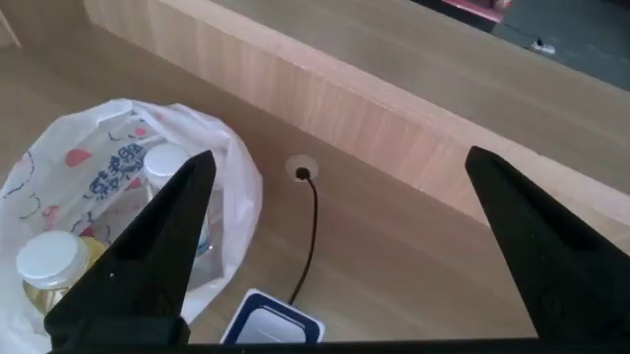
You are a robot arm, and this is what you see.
Next: the spot at pixel column 110, row 195 or the spot at pixel column 425, row 161, which is closer to the camera?
Answer: It looks like the spot at pixel column 110, row 195 is nearer.
How far away from the viewer does the spot at pixel column 216, row 69 sit (inches)?
Answer: Approximately 22.8 inches.
Need depth of the spot at pixel column 477, row 267 from the camera. In inches, please.
Answer: Estimated at 19.4 inches.
Please identify which of the spot at pixel column 330, row 143 and the spot at pixel column 32, row 331 is nearest the camera.
Answer: The spot at pixel column 32, row 331, by the look of it.
How much distance separates the camera from the spot at pixel column 292, row 250 (inches)?
Answer: Roughly 18.1 inches.
Please estimate how far the spot at pixel column 110, row 195 lies from the spot at pixel column 477, row 267. In inches, please.
Answer: Roughly 21.0 inches.
Please determine how far apart the spot at pixel column 32, row 331 and the spot at pixel column 216, row 69 are. In inches, please.
Answer: Somewhere around 17.7 inches.
